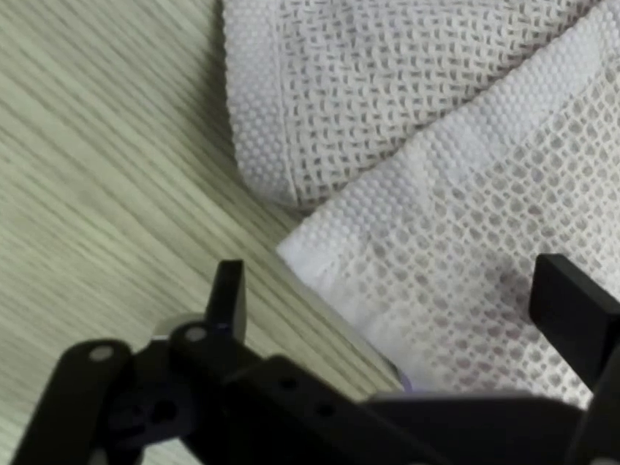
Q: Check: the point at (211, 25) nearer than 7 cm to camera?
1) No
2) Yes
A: 1
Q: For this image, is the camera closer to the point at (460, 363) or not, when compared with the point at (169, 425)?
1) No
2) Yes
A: 1
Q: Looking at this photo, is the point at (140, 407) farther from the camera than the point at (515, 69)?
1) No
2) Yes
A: 1
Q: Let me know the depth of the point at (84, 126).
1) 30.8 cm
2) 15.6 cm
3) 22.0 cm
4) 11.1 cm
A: 2
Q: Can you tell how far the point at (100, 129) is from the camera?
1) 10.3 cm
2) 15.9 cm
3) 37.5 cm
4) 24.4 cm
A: 2
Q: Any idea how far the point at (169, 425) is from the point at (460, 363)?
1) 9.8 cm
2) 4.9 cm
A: 1
